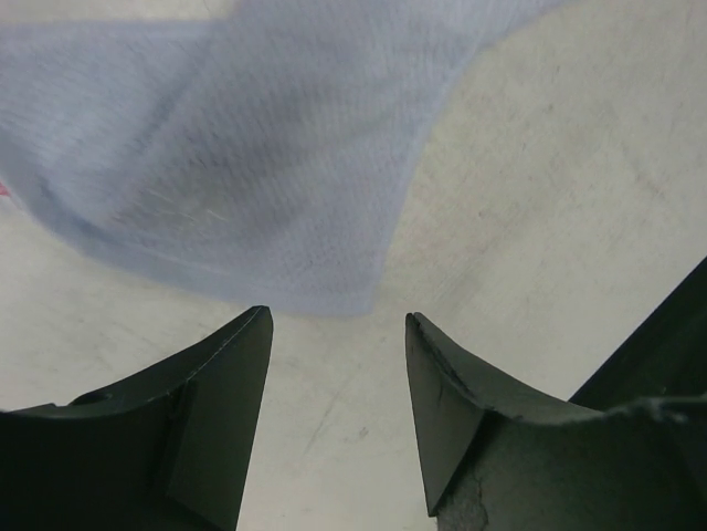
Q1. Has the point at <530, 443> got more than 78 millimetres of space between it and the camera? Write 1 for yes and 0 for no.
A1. 0

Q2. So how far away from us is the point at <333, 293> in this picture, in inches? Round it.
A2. It's 10 inches away.

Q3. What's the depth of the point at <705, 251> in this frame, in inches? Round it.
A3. Roughly 13 inches.

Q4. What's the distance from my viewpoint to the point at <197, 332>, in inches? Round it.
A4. Around 9 inches.

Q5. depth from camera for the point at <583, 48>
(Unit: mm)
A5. Estimated at 232 millimetres.

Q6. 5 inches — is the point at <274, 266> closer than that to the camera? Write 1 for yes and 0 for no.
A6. 0

